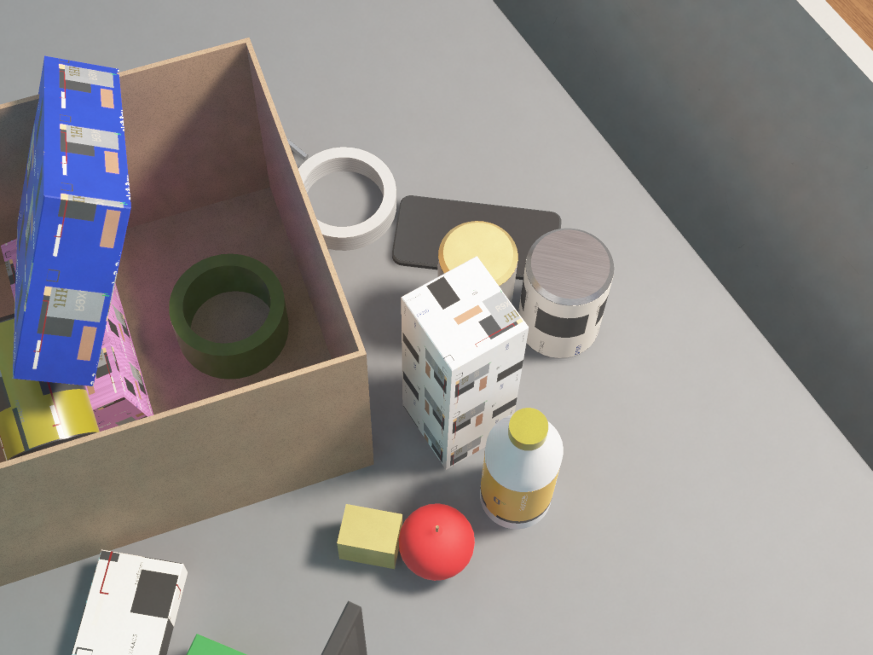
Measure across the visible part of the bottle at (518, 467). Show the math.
Real size ~ 5.8 cm
Endpoints: (484, 459), (557, 476)
Size in the image = sqrt((557 - 484)**2 + (476 - 459)**2) = 75 px
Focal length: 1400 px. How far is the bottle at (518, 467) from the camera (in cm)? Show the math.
Distance from the camera = focal length * real size / size in the image = 1400 * 5.8 / 75 = 108.3 cm
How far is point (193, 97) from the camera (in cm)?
116.7
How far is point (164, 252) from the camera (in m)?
1.290
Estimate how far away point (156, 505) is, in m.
1.115
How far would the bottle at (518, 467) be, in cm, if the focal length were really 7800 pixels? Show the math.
Distance from the camera = focal length * real size / size in the image = 7800 * 5.8 / 75 = 603.2 cm
